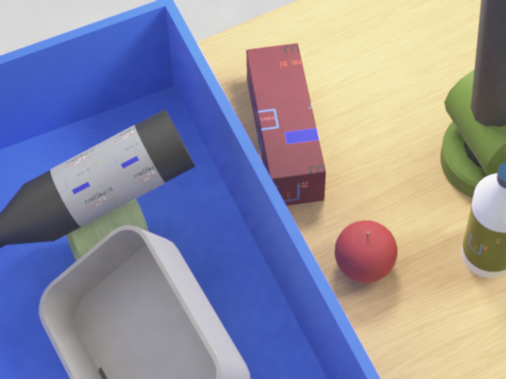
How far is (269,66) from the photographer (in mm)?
1768

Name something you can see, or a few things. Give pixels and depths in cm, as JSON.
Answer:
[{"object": "box", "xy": [285, 123], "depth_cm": 172.0}]

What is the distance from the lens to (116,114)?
1812mm

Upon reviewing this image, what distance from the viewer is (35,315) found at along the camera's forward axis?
165.4 centimetres

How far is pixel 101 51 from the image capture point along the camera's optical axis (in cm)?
171.2

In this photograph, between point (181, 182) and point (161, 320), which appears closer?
point (161, 320)

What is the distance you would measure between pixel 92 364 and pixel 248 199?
270 mm

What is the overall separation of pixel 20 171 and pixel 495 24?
0.652m

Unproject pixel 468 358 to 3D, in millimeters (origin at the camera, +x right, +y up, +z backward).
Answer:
(255, -201, -1619)

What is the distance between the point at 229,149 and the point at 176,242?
0.475 ft

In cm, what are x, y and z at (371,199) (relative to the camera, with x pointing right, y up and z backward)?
(15.0, -1.3, -173.9)

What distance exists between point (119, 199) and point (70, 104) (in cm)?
25.1

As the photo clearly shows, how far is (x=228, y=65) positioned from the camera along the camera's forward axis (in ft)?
6.091

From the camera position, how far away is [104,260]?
160.0 centimetres

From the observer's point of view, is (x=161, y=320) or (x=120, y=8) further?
(x=120, y=8)

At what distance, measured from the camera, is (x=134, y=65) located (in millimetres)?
1762

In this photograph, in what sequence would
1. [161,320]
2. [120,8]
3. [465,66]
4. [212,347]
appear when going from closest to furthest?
[212,347]
[161,320]
[465,66]
[120,8]

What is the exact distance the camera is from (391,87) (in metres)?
1.833
